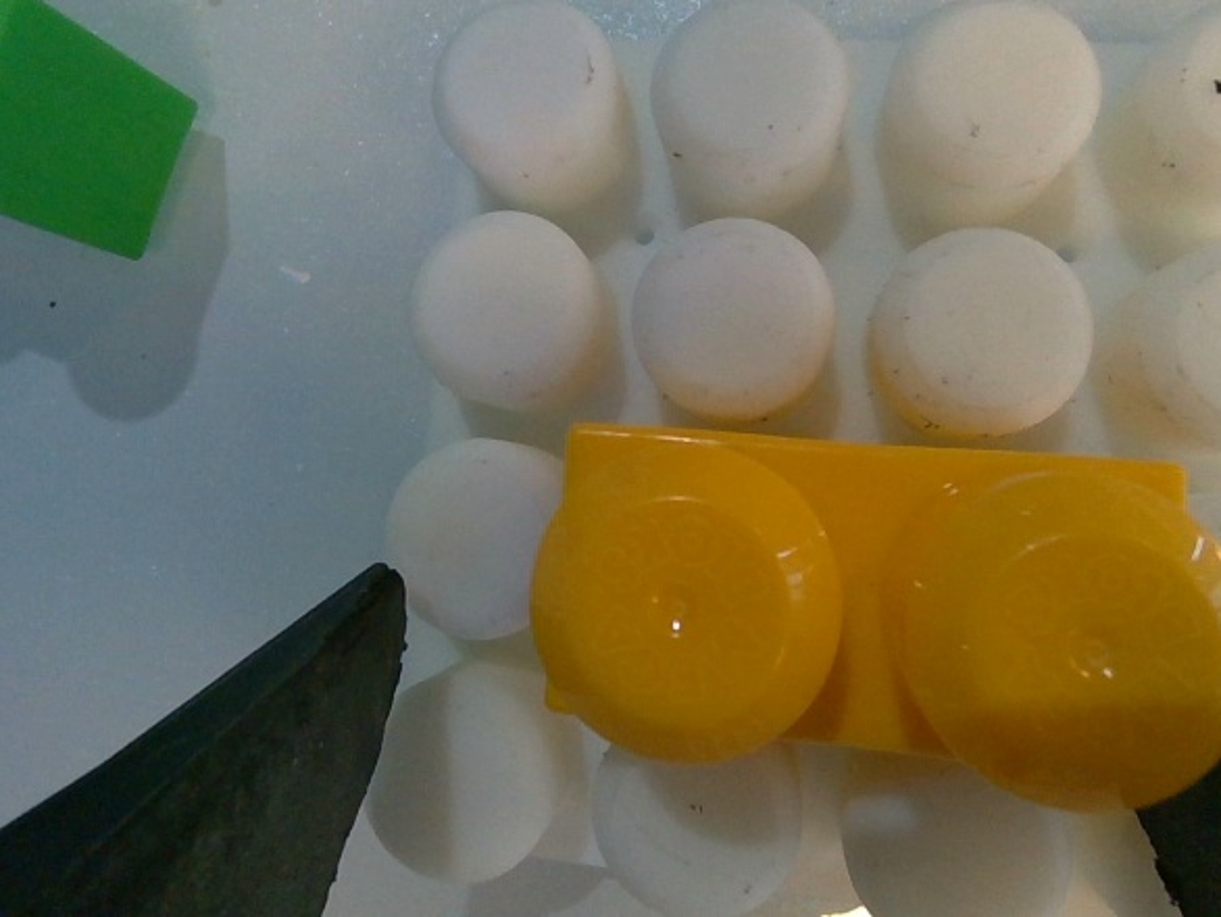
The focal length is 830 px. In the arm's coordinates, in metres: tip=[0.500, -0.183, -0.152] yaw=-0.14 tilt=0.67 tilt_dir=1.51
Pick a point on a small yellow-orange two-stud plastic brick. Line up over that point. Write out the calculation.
Small yellow-orange two-stud plastic brick: at (886, 617)
Where the gripper would land: (737, 601)
Offset right in the image ~ 0.013 m
Offset up in the image ~ 0.000 m
Image right, in the arm's axes = (cos(yaw), sin(yaw)) = (cos(-0.14), sin(-0.14)) = (0.990, -0.140)
Image up, in the arm's axes = (-sin(yaw), cos(yaw)) = (0.140, 0.990)
Move = offset right * image right + offset up * image up = 0.013 * (0.990, -0.140) + 0.000 * (0.140, 0.990) = (0.013, -0.002) m
Target = tip + move = (0.500, -0.183) + (0.013, -0.002) = (0.513, -0.185) m
Distance to move = sqrt(0.013**2 + (-0.002)**2) = 0.013 m
Lined up before the move (within 0.02 m)? 0.013 < 0.02, so yes
